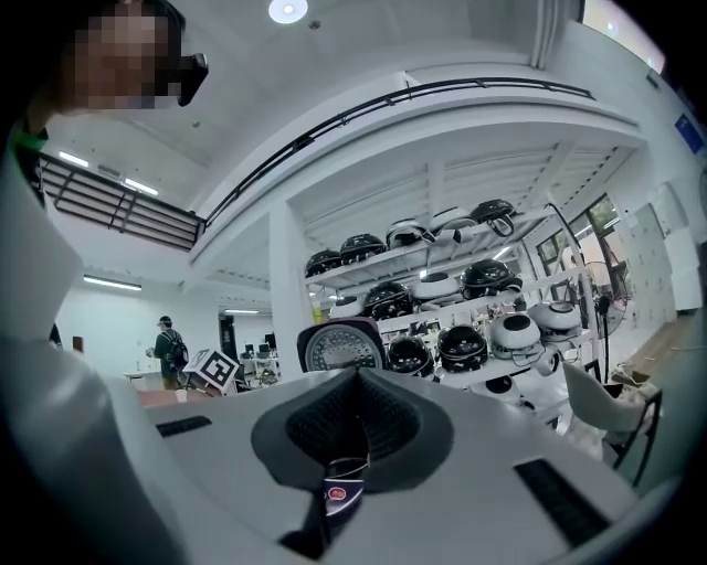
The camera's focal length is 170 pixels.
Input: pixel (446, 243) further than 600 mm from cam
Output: yes
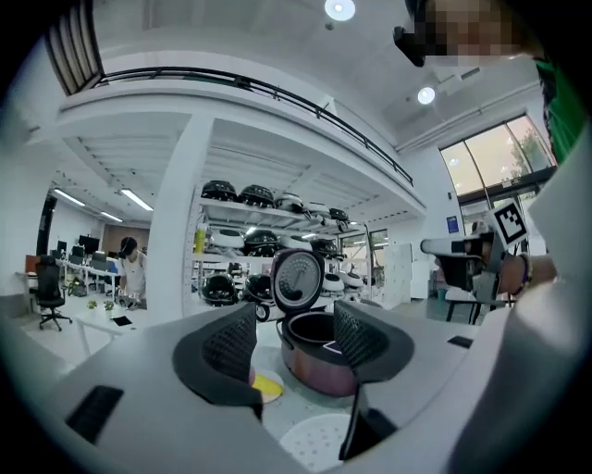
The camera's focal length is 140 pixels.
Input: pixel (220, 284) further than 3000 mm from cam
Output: no
